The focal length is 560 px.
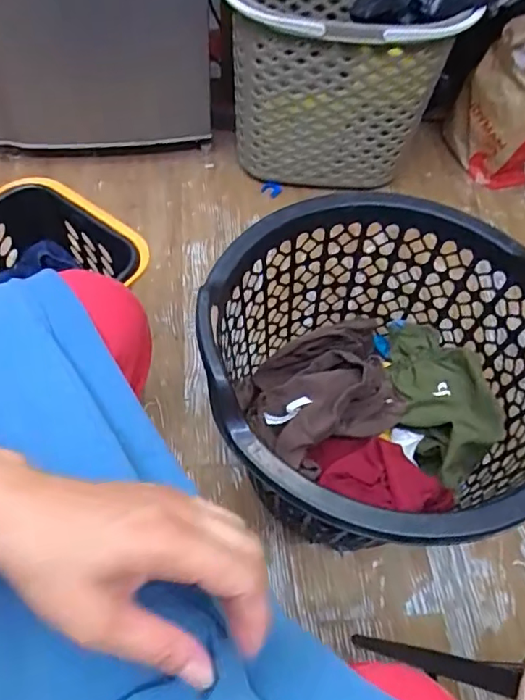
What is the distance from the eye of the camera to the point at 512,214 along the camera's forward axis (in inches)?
50.89

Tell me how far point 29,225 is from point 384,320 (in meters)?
0.57

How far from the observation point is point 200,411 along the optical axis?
3.192ft

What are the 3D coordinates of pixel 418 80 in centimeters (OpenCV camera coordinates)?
(28.2, -49.0, 104.7)

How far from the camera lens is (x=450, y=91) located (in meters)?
1.28

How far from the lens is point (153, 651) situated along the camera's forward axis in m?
0.26

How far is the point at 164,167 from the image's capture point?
4.161 ft

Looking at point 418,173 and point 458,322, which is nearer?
point 458,322

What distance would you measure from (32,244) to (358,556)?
67.2cm

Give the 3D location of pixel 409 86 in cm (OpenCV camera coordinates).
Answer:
(26.8, -48.0, 105.1)

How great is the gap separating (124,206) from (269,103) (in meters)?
0.36

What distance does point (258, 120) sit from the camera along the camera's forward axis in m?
1.13

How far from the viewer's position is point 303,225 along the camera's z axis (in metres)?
0.76

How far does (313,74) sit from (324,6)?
0.933 feet

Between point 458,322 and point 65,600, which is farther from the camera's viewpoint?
point 458,322

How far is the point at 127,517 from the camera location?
0.859 ft

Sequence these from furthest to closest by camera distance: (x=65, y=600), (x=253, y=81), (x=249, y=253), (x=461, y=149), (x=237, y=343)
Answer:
(x=461, y=149)
(x=253, y=81)
(x=237, y=343)
(x=249, y=253)
(x=65, y=600)

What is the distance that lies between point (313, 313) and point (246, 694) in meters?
0.68

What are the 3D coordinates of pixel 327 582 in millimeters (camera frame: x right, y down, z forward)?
(96, 341, 823)

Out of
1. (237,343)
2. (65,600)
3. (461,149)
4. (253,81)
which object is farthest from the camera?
(461,149)

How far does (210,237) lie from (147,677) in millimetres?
989

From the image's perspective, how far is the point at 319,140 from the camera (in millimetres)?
1151

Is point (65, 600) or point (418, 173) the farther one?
point (418, 173)
